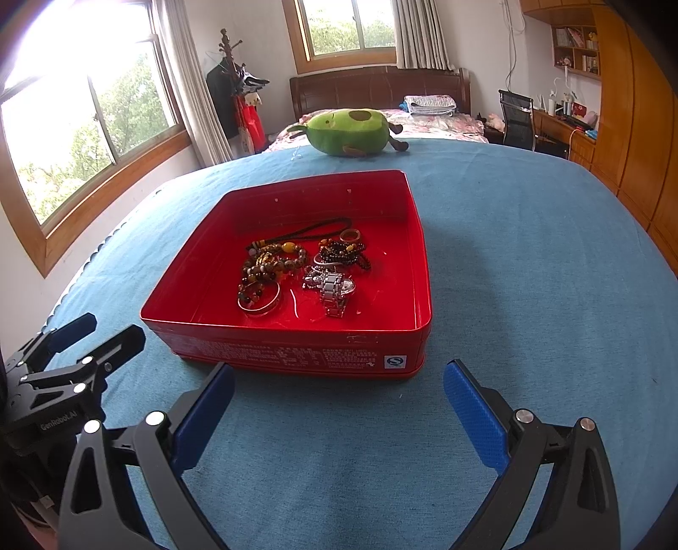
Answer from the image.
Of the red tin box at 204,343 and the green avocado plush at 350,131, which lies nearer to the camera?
the red tin box
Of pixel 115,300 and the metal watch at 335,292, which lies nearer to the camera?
the metal watch at 335,292
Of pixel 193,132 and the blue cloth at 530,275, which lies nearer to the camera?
the blue cloth at 530,275
